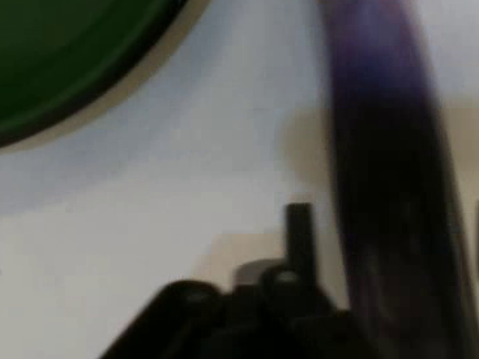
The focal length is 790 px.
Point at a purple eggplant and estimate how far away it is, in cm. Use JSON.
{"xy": [400, 219], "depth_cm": 22.2}
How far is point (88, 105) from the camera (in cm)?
23.7
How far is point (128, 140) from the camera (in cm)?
26.3
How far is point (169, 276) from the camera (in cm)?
26.6
